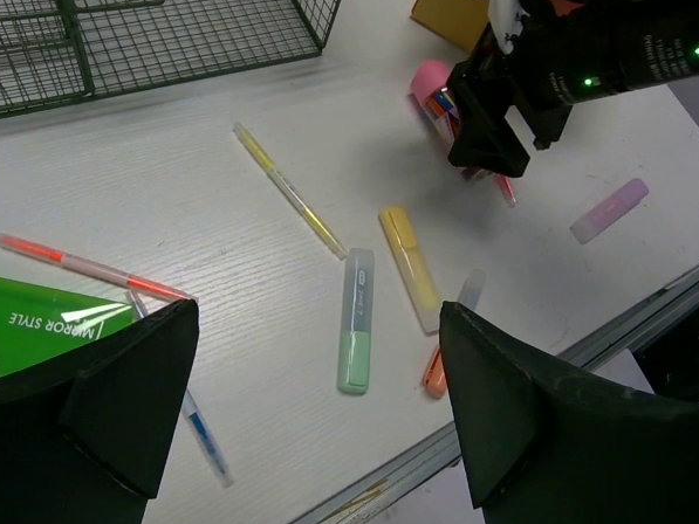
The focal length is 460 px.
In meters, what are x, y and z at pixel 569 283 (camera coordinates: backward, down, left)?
(-0.463, 0.022, -0.219)

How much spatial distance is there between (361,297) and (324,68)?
0.246 meters

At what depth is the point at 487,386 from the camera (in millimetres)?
102

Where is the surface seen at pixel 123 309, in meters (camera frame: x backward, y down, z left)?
(-0.320, 0.034, 0.160)

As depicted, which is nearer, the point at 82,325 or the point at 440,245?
the point at 82,325

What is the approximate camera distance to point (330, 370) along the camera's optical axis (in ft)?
1.183

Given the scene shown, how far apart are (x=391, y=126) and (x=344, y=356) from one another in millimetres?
239

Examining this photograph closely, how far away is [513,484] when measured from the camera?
8.9 centimetres

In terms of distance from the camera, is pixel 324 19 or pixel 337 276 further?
pixel 324 19

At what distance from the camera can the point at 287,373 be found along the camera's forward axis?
350 mm

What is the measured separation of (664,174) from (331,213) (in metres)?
0.435

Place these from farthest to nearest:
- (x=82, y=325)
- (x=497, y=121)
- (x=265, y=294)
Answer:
(x=265, y=294)
(x=497, y=121)
(x=82, y=325)

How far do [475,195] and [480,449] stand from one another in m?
0.387

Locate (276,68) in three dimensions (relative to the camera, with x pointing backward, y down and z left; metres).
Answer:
(-0.448, -0.191, 0.072)

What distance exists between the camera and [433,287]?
1.324 feet

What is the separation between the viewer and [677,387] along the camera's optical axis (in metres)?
0.450

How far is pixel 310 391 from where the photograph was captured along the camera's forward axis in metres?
0.350

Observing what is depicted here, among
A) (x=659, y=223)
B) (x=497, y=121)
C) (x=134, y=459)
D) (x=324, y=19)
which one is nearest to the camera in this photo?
(x=134, y=459)

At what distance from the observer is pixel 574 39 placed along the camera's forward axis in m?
0.286

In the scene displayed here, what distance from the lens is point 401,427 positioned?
1.188ft

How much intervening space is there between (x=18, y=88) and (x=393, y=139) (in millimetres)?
331

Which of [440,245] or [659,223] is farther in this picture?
[659,223]
